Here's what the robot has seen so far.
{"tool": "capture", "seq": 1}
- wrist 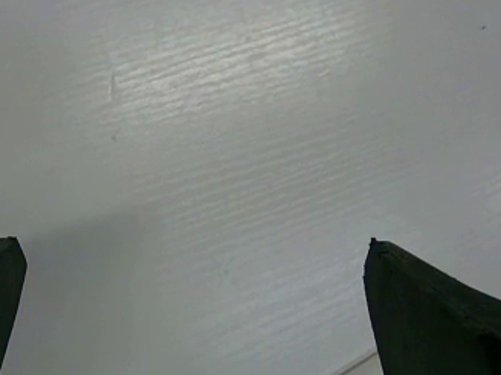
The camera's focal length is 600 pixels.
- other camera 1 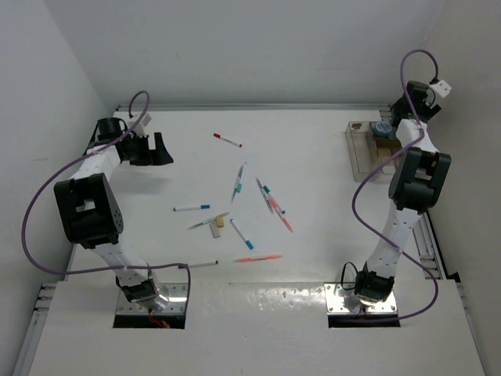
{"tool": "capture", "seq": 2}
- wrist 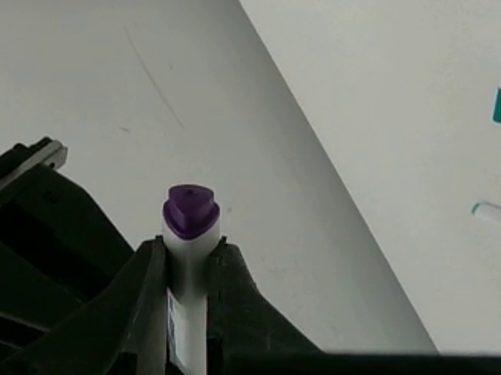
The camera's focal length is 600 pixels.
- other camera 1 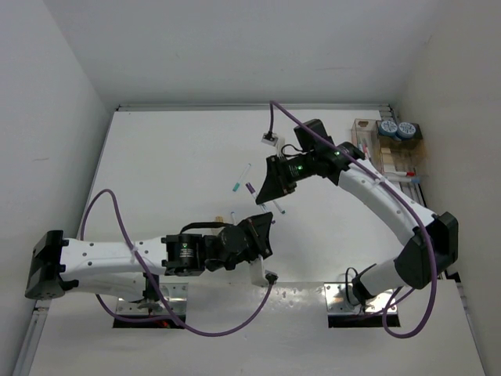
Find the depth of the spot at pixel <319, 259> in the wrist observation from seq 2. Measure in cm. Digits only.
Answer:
81.2
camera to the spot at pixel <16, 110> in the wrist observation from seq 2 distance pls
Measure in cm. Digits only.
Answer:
80.3
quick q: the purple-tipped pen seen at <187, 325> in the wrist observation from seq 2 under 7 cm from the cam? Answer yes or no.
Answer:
No
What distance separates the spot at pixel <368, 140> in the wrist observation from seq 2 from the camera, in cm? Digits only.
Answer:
62.9
